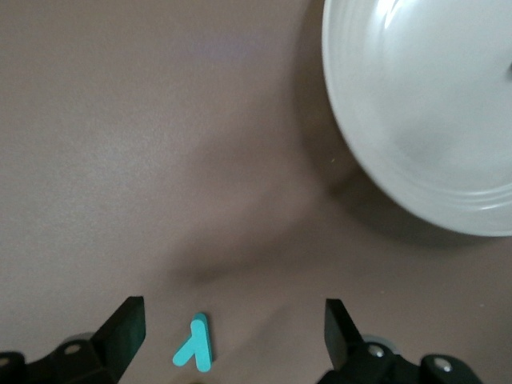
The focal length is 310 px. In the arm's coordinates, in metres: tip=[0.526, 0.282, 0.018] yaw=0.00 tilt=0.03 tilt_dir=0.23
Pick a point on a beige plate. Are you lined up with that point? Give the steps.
Beige plate: at (399, 120)
Going straight down, the gripper lands at: (238, 286)
Offset right in the picture ≈ 0.093 m
Offset up in the picture ≈ 0.098 m
Picture right, in the arm's axes = (cos(yaw), sin(yaw)) = (cos(0.00), sin(0.00)) = (1.000, 0.000)
Picture up, in the arm's axes = (-sin(yaw), cos(yaw)) = (0.000, 1.000)
Move = offset right × picture right + offset up × picture up = 0.093 × (1.000, 0.000) + 0.098 × (0.000, 1.000) = (0.093, 0.098) m
Goal = tip + move = (0.526, 0.282) + (0.093, 0.098) = (0.619, 0.380) m
Length of the move = √(0.093² + 0.098²) = 0.135 m
Lined up (within 0.02 m)? 0.135 ≥ 0.02, so no
